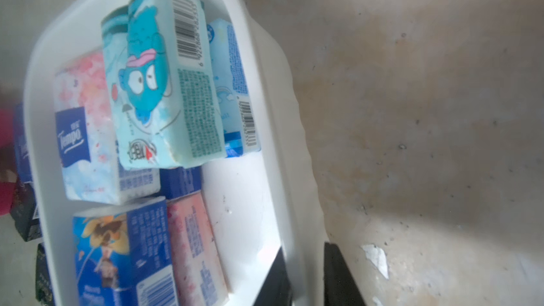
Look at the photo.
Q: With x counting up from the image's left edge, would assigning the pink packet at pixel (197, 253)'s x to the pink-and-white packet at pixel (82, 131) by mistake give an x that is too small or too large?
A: too large
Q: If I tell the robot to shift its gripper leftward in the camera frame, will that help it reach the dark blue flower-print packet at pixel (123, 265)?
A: yes
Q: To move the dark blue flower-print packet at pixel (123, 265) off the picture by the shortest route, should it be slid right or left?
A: left
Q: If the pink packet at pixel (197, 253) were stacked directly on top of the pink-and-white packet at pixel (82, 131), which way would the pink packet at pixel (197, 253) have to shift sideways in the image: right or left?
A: left
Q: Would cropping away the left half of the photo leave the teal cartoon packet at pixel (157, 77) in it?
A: no
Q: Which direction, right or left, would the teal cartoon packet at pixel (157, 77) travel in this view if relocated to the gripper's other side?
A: right
